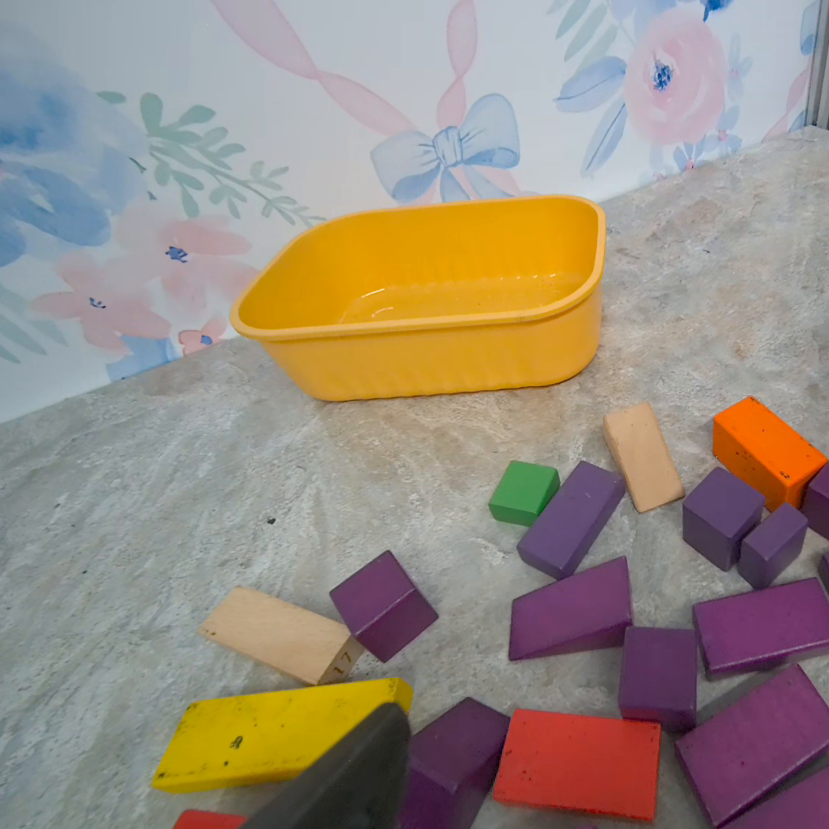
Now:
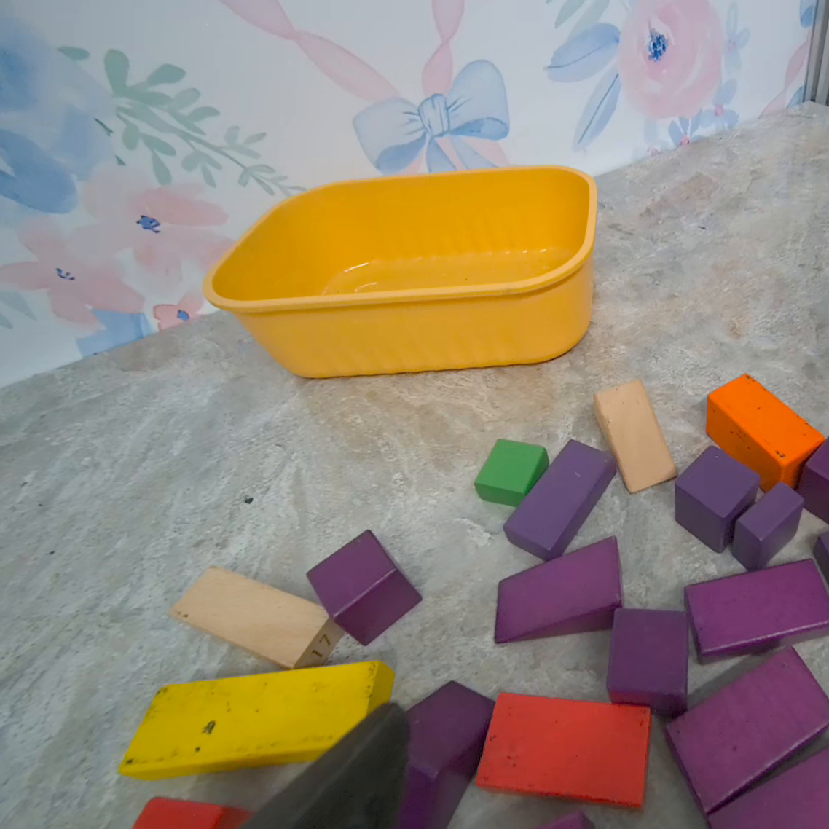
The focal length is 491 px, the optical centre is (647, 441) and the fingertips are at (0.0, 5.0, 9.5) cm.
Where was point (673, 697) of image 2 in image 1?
[682, 713]
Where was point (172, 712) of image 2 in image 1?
[201, 727]
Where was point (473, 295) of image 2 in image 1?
[487, 322]
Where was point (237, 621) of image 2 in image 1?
[262, 639]
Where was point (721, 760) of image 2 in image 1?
[730, 775]
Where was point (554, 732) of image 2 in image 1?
[567, 747]
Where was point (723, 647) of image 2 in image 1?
[730, 664]
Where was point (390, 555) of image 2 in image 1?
[408, 574]
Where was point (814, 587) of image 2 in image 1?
[819, 605]
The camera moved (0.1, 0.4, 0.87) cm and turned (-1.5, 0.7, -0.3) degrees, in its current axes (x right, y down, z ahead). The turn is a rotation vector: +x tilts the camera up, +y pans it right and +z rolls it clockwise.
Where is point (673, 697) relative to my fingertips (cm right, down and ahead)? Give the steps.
Same point in image 1: (682, 713)
Lens distortion: small
Without the rotation = (682, 713) rotated by (1.5, -0.7, 0.3) degrees = (674, 696)
Shift in x = 674 - 673 = 1 px, too small to triangulate
Depth ~ 17.6 cm
Right of the camera ~ 0.9 cm
Down from the camera ~ 8.6 cm
From the fingertips = (right, down, depth) - fingertips = (0.9, 8.6, 17.6) - (0.0, 5.0, 9.5) = (0.9, 3.6, 8.1) cm
Between the fingers? no
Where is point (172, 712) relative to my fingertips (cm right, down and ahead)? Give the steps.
Same point in image 1: (201, 727)
Lens distortion: small
Without the rotation = (201, 727) rotated by (1.5, -0.7, 0.3) degrees = (195, 711)
Shift in x = 195 - 172 = 23 px
Pixels from centre = 195 - 647 = -452 px
Depth = (focal length * move right - pixels from centre * move ahead) / shift = (491 * 0.1 - (-452) * 0.87) / 23 = (49.1 - (-393.24)) / 23 = 442.34 / 23 = 19.2 cm
Right of the camera ~ -18.7 cm
Down from the camera ~ 9.9 cm
From the fingertips = (right, down, depth) - fingertips = (-18.7, 9.9, 19.2) - (0.0, 5.0, 9.5) = (-18.7, 4.9, 9.7) cm
Between the fingers? no
